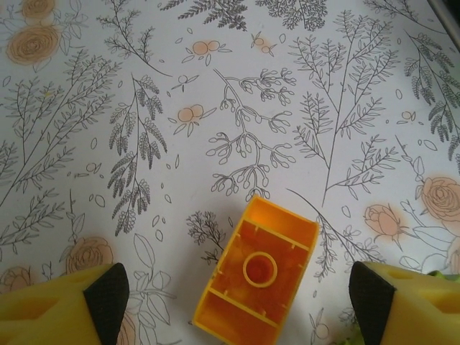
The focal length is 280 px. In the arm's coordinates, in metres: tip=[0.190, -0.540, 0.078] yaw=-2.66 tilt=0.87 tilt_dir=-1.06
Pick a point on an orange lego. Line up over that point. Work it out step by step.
Orange lego: pixel (255, 277)
Going straight down, the gripper lands at: (239, 278)
Error right in the image ≈ 0.006 m
Error up in the image ≈ 0.000 m
Image right, in the arm's axes = (cos(yaw), sin(yaw)) = (cos(-2.66), sin(-2.66)) = (-0.886, -0.463)
Image up, in the arm's axes = (-sin(yaw), cos(yaw)) = (0.463, -0.886)
Move = error right × image right + error up × image up = 0.006 × (-0.886, -0.463) + 0.000 × (0.463, -0.886) = (-0.005, -0.003) m
Target = tip + move = (0.190, -0.540) + (-0.005, -0.003) = (0.185, -0.543) m
Distance to move = √((-0.005)² + (-0.003)²) = 0.006 m
Lined up before the move (within 0.02 m)? 0.006 < 0.02, so yes
